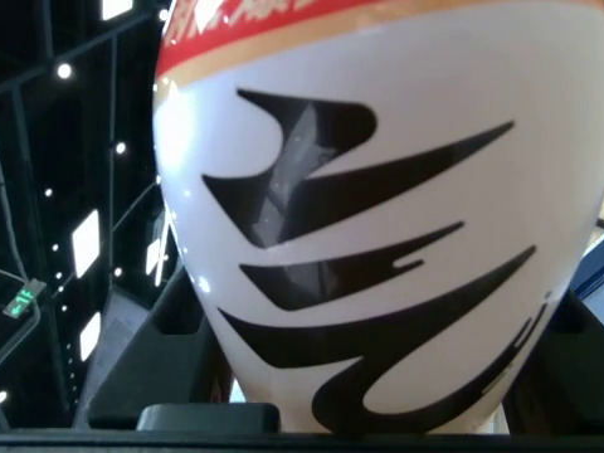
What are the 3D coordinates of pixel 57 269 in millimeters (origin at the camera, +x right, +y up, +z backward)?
(-1870, -334, -3259)

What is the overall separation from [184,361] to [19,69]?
10.035 feet

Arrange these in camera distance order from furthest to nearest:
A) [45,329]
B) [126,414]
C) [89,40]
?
[45,329] > [89,40] > [126,414]

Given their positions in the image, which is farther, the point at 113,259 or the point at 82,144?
the point at 113,259

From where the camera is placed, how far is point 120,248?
386.4 cm

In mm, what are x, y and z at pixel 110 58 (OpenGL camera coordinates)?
(-1376, 1210, -3033)

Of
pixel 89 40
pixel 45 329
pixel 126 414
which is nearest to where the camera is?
pixel 126 414

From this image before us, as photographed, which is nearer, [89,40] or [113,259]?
[89,40]

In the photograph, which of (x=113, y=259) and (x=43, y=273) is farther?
(x=113, y=259)

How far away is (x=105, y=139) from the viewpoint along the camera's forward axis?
3.262m

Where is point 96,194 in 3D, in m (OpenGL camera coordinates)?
(-1.634, 0.255, -3.375)

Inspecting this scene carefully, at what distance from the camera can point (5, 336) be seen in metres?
3.007

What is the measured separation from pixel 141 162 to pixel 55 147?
88.9 centimetres

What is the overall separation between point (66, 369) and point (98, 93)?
237.1cm

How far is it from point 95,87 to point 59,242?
117.3 cm

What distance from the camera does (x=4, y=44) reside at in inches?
94.73

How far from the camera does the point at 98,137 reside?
3.192 meters

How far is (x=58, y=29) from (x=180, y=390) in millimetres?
3188

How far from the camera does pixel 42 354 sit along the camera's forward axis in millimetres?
3377

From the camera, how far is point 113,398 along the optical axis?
0.069m

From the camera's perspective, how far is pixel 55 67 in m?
2.664

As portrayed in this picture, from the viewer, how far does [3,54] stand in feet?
7.880

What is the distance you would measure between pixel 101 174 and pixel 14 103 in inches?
34.78
